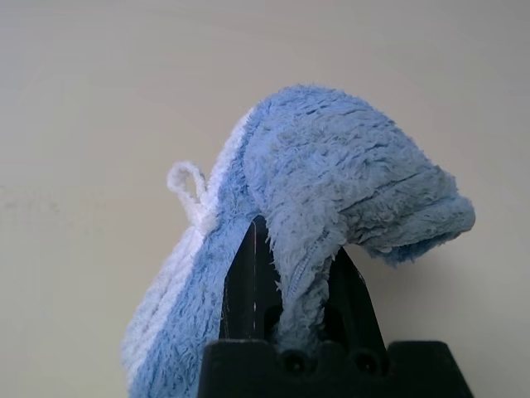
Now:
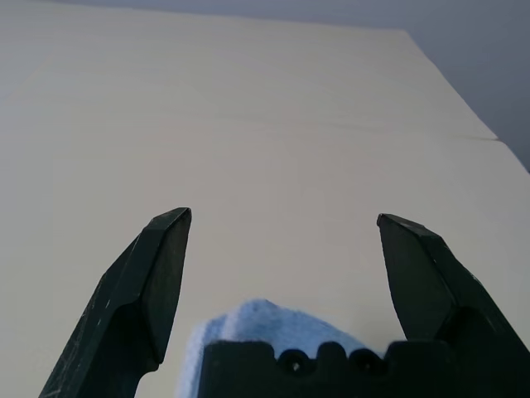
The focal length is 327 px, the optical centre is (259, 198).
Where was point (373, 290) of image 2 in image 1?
[516, 302]
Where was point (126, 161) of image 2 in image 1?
[246, 96]
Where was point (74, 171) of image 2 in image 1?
[195, 102]
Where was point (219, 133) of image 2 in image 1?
[347, 70]
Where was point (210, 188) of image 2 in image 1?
hidden
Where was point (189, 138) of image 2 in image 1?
[313, 73]
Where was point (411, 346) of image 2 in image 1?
on the gripper
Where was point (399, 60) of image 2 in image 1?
out of view
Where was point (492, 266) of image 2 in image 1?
out of view
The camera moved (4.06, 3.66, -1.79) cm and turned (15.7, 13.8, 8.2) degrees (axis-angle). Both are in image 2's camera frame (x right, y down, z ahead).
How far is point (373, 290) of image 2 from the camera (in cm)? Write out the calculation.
Same point in image 1: (516, 302)
Lens distortion: small
With the camera's turn undone = (516, 302) rotated by (-15.7, -13.8, -8.2) degrees = (443, 354)
Disparity in x = 443 - 373 = 70 px
Pixels from centre = 443 - 259 = 184 px
Depth = (focal length · move right - pixels from centre · move ahead) / disparity = (327 · 4.06 - 184 · (-1.79)) / 70 = (1327.62 - (-329.36)) / 70 = 1656.98 / 70 = 23.7 cm
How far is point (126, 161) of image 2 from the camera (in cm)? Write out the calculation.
Same point in image 1: (246, 96)
Lens distortion: small
With the camera's turn undone = (246, 96) rotated by (-15.7, -13.8, -8.2) degrees = (159, 195)
Disparity in y = 195 - 161 = 34 px
Pixels from centre = 195 - 198 = -3 px
Depth = (focal length · move down - pixels from centre · move ahead) / disparity = (327 · 3.66 - (-3) · (-1.79)) / 34 = (1196.82 - 5.37) / 34 = 1191.45 / 34 = 35.0 cm
